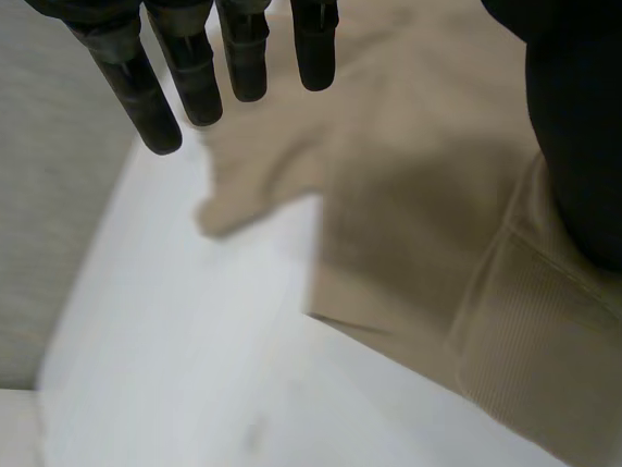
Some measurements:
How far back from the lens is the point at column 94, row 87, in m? 0.690 metres
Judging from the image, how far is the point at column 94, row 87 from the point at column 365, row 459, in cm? 69.5 centimetres
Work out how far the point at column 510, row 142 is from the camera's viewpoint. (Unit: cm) 22.2 centimetres
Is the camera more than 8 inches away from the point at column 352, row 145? yes
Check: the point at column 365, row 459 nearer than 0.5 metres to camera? yes
